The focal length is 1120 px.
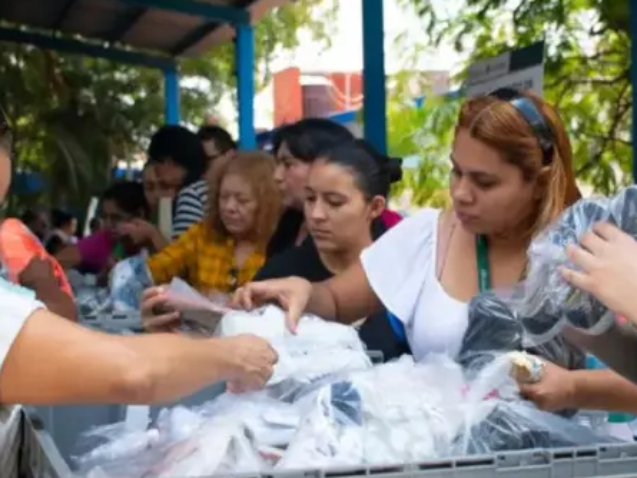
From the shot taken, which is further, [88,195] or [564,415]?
[88,195]

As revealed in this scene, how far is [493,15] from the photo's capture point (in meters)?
7.06

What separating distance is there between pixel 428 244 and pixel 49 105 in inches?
596

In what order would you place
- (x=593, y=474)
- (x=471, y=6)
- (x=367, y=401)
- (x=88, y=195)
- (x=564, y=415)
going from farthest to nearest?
1. (x=88, y=195)
2. (x=471, y=6)
3. (x=564, y=415)
4. (x=367, y=401)
5. (x=593, y=474)

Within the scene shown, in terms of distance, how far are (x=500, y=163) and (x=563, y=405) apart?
69 cm

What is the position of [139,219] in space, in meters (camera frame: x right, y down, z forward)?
(-1.00, -0.11, 6.29)

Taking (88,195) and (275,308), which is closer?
(275,308)

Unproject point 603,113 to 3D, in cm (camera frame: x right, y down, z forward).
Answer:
(196, -86, 761)

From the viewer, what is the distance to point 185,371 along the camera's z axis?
1439mm

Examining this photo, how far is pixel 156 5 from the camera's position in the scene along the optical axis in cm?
1106

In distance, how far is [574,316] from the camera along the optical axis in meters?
1.44

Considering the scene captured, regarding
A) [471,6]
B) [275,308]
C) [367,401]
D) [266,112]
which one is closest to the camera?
[367,401]

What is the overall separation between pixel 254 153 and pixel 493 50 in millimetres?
3353

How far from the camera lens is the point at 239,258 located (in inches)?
169

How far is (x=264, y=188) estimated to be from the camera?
4.25 metres

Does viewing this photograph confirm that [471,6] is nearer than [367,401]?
No

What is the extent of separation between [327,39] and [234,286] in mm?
22787

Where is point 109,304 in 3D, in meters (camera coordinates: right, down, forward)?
(-0.74, 0.23, 4.00)

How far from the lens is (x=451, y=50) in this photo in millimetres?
7707

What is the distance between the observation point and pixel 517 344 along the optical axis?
69.3 inches

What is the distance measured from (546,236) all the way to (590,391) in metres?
0.30

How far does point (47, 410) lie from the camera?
6.85 feet

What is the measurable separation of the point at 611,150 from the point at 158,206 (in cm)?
313
